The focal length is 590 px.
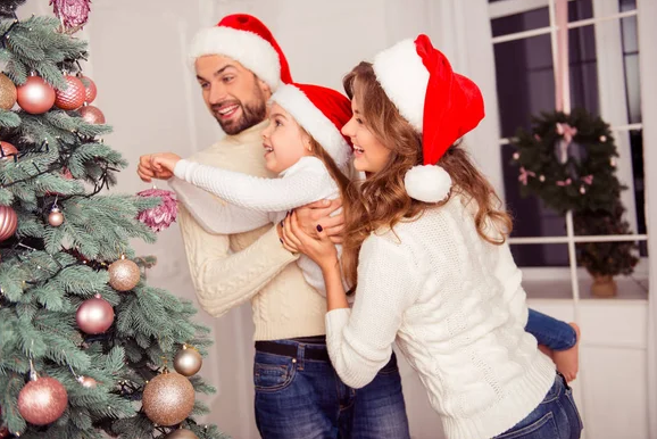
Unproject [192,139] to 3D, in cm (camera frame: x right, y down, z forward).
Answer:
(-61, -36, 265)

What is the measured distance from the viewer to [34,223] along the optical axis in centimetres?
110

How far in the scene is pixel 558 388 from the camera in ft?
4.49

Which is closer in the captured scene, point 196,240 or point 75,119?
point 75,119

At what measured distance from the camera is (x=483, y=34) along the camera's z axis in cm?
313

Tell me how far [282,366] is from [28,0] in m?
1.42

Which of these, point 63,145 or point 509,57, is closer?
point 63,145

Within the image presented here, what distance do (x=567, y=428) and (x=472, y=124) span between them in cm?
72

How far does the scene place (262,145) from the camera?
1797 millimetres

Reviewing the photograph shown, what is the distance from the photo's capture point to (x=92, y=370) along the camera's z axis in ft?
3.46

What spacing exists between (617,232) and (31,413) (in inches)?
108

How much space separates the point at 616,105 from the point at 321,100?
2.07m

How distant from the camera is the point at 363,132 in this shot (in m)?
1.40

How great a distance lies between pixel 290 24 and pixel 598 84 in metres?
1.61

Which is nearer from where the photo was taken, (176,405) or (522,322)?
(176,405)

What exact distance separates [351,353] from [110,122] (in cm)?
144

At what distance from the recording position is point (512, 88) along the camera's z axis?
131 inches

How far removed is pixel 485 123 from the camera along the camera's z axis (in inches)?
125

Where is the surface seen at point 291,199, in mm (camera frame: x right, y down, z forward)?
(-93, -50, 1501)

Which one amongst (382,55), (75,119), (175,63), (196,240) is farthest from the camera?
(175,63)

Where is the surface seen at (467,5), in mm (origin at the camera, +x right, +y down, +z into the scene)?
(727, -1119, 3104)

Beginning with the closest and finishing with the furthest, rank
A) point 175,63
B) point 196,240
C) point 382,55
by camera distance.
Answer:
point 382,55 → point 196,240 → point 175,63

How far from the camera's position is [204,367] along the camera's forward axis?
2680 mm
